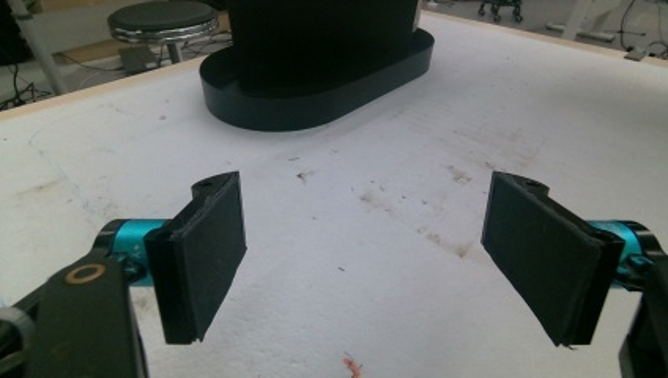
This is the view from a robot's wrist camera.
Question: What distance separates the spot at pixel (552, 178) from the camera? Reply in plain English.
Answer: Looking through the camera, the spot at pixel (552, 178) is about 10.0 inches away.

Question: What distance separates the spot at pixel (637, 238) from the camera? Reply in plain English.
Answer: Looking through the camera, the spot at pixel (637, 238) is about 3.0 inches away.

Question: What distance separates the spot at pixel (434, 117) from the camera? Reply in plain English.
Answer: Looking through the camera, the spot at pixel (434, 117) is about 12.7 inches away.

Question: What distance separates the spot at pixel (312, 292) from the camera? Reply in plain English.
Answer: Looking through the camera, the spot at pixel (312, 292) is about 6.9 inches away.

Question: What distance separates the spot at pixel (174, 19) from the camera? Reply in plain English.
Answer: Looking through the camera, the spot at pixel (174, 19) is about 38.8 inches away.

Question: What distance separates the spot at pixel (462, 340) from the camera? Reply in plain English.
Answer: Looking through the camera, the spot at pixel (462, 340) is about 6.2 inches away.

